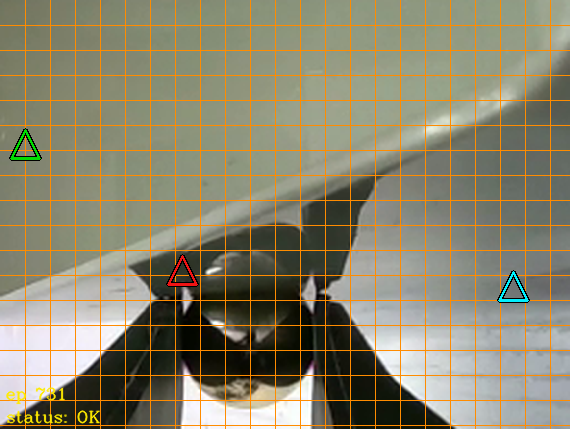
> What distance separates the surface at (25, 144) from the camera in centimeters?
22.4 cm.
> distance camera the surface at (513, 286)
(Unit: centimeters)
17.1 cm.
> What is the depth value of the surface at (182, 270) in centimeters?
12.9 cm.
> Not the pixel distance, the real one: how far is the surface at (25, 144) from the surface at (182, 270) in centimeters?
11.2 cm.
